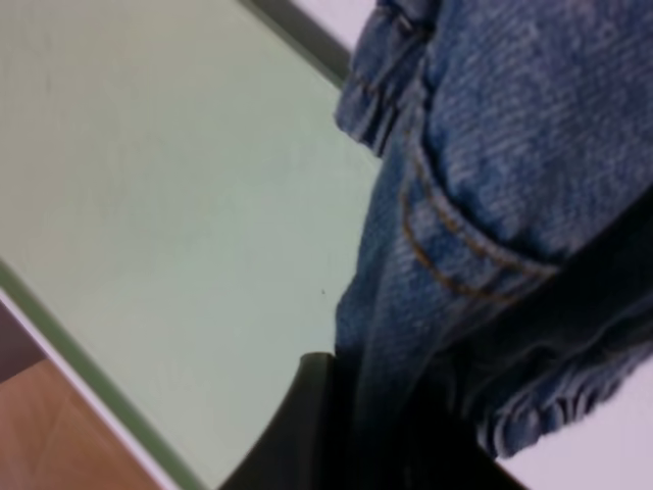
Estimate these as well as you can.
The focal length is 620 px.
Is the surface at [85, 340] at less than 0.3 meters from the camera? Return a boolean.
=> False
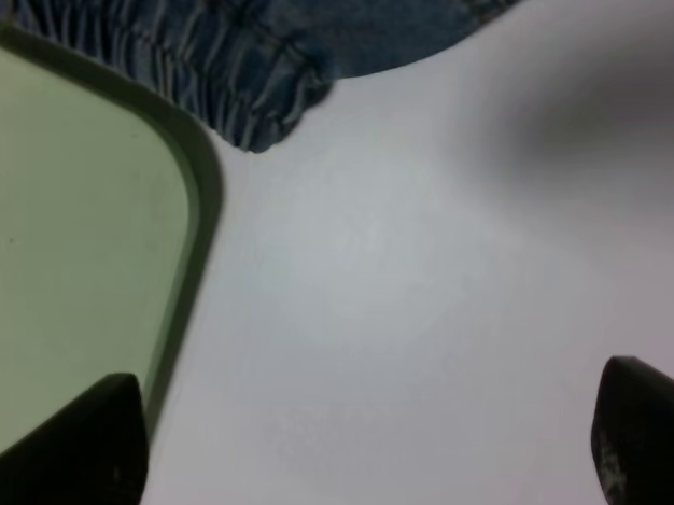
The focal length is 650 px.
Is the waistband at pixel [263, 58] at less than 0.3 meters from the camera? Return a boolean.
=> True
